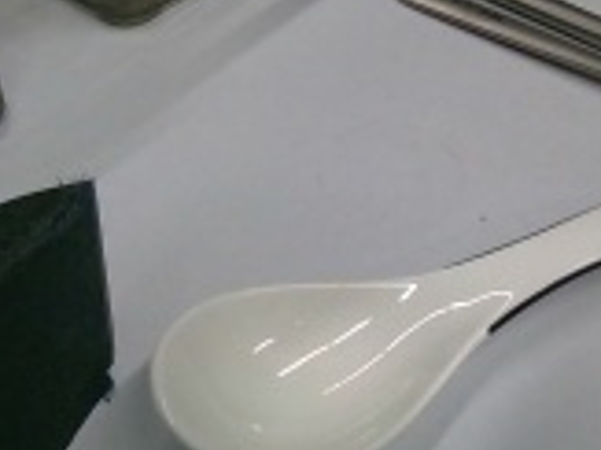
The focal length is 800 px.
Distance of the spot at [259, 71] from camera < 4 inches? Nope
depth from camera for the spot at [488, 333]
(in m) The camera is 0.172 meters from the spot at [488, 333].
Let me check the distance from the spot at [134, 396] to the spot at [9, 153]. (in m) Best guess: 0.079 meters.
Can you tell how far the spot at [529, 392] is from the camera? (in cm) Looks like 17.3 centimeters.
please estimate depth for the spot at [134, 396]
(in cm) Maybe 17.2 centimeters.
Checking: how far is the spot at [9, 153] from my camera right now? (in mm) The camera is 215 millimeters from the spot at [9, 153].
